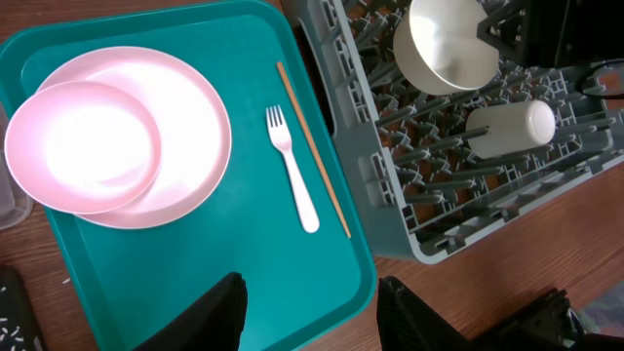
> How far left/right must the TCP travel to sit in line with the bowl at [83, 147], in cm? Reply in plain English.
To line the gripper up with the bowl at [83, 147], it needs to move 22.7 cm left.
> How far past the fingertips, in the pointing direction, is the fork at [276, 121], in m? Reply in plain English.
Looking down the gripper's axis, the fingertips are behind the fork at [276, 121] by 0.306 m.
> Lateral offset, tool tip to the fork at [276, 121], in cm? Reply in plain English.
The lateral move that lines the hand up with the fork at [276, 121] is 4.4 cm left.
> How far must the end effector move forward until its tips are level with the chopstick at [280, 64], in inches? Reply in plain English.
Projected onto the approach axis, the distance from the fingertips to the chopstick at [280, 64] comes to 13.7 in.
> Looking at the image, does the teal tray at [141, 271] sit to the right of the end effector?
no
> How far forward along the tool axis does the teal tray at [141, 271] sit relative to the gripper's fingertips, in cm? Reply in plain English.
Looking down the gripper's axis, the fingertips are behind the teal tray at [141, 271] by 17.9 cm.
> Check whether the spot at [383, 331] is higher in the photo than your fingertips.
No.
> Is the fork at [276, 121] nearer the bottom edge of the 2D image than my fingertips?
No.
